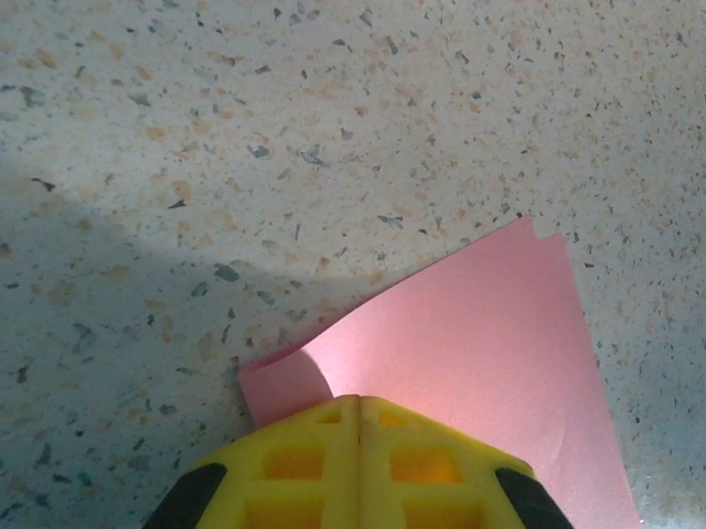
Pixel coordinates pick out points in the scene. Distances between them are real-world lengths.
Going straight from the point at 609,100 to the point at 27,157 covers 16.2cm.
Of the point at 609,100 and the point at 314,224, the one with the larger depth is the point at 609,100.
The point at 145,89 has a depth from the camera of 8.1cm.
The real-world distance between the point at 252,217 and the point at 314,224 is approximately 1.4cm.
